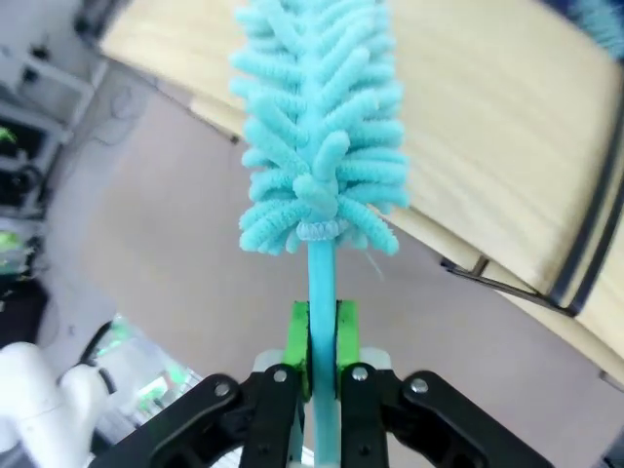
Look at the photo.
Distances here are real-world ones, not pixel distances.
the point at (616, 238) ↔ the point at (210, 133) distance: 59.3 cm
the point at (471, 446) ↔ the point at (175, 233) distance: 59.9 cm
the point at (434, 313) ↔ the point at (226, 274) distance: 34.4 cm
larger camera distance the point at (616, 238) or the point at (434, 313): The point at (434, 313)
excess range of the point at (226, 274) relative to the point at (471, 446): 50.6 cm
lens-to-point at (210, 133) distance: 58.4 cm
